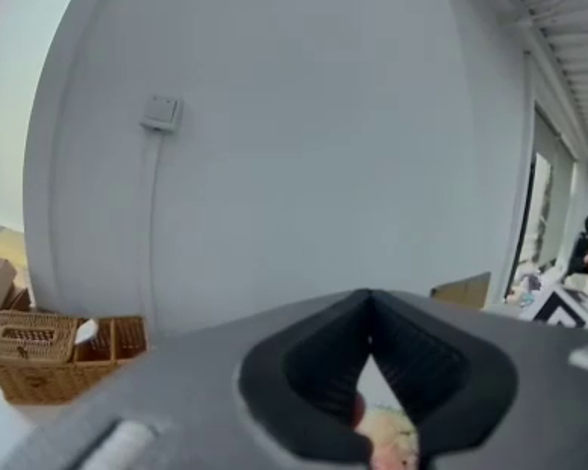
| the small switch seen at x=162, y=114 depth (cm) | 47.4 |
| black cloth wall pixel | not visible |
